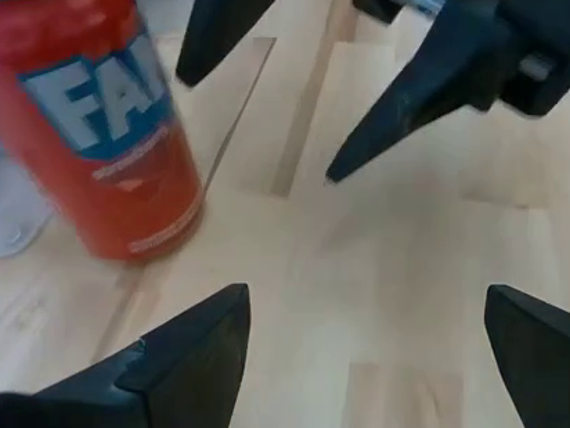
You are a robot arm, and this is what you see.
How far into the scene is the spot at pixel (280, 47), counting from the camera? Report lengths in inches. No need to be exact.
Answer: 13 in.
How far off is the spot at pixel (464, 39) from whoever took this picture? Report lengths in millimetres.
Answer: 150 mm.
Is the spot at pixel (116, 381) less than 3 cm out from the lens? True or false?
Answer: False.
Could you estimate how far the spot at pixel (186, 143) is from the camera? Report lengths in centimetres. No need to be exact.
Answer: 21 cm.
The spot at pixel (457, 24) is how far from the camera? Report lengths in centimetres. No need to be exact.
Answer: 15 cm.
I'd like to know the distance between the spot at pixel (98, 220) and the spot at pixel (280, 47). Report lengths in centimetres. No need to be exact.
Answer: 20 cm.
